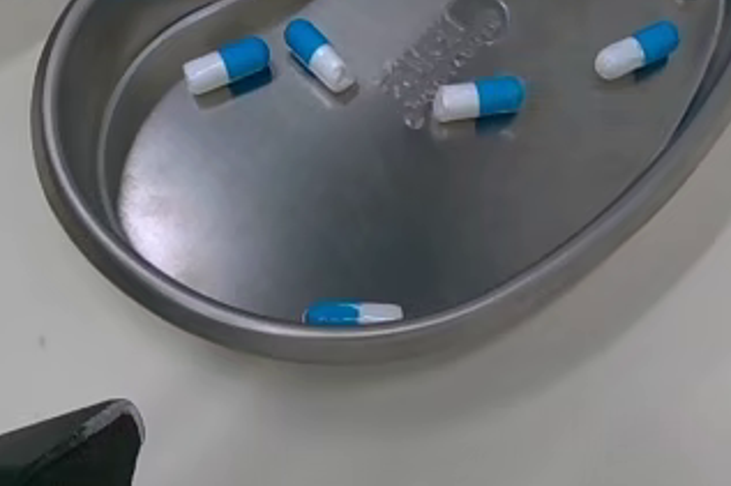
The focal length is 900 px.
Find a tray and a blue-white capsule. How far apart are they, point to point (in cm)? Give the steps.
Tray: at (236, 210), depth ≈ 18.9 cm
Blue-white capsule: at (236, 61), depth ≈ 19.4 cm
Gap in the image plane ≈ 3.4 cm
Depth gap = 19.4 − 18.9 = 0.5 cm
Total distance = √(gap in the image plane² + depth gap²) = √(3.4² + 0.5²) = 3.4 cm
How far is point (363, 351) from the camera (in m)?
0.16
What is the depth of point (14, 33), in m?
0.20
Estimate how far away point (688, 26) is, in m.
0.21
